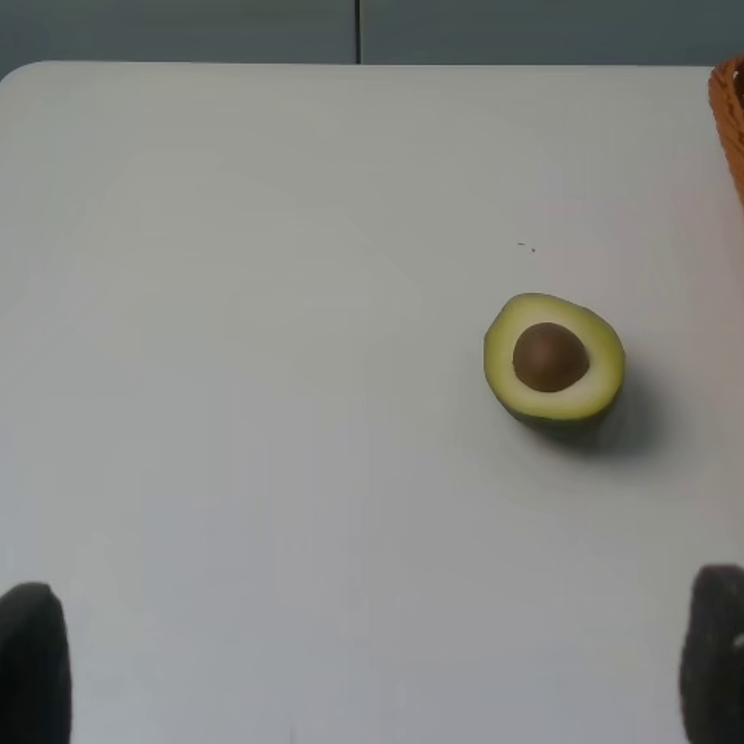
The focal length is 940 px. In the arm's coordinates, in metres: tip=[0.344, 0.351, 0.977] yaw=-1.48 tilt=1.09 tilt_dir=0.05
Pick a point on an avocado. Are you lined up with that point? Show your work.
Avocado: at (555, 357)
Where the gripper would land if lowered vertically: below the image
Gap right in the image ~ 0.103 m
Gap up in the image ~ 0.211 m
Image right, in the arm's axes = (cos(yaw), sin(yaw)) = (cos(-1.48), sin(-1.48)) = (0.091, -0.996)
Image up, in the arm's axes = (-sin(yaw), cos(yaw)) = (0.996, 0.091)
Move = gap right * image right + gap up * image up = 0.103 * (0.091, -0.996) + 0.211 * (0.996, 0.091) = (0.220, -0.083) m
New position = tip + move = (0.344, 0.351) + (0.220, -0.083) = (0.564, 0.268) m
Distance to move = sqrt(0.220**2 + (-0.083)**2) = 0.235 m
Lined up (within 0.02 m)? 0.235 >= 0.02, so no
